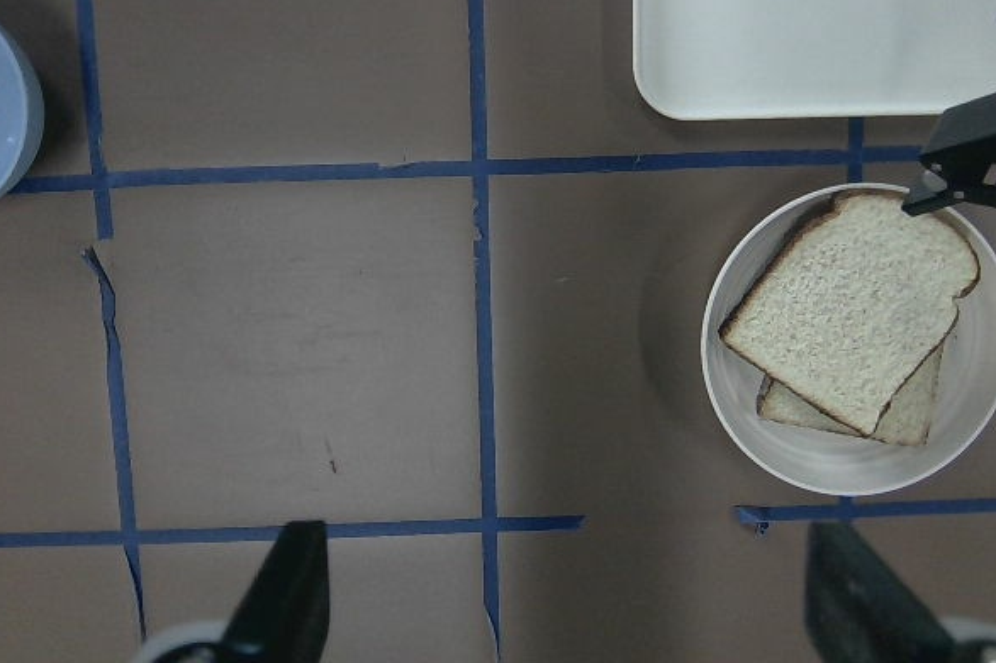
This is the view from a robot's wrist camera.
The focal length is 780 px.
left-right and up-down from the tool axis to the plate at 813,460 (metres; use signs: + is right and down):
[+0.195, +0.114]
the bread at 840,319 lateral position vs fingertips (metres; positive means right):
+0.199
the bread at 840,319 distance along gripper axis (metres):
0.328
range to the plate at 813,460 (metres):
0.520
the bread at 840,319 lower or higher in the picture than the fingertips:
higher
